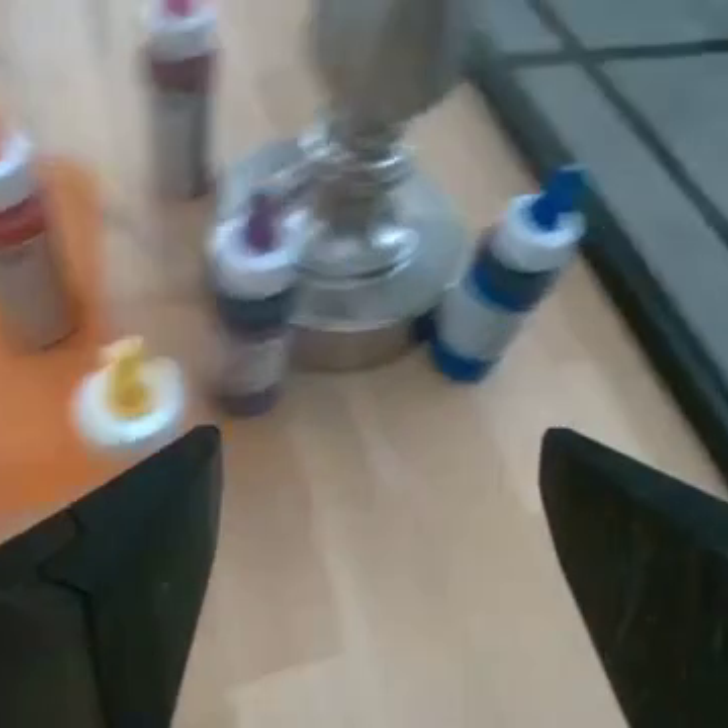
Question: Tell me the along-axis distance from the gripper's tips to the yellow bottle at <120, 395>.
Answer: ~6.6 cm.

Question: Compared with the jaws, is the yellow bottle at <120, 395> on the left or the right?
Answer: Left.

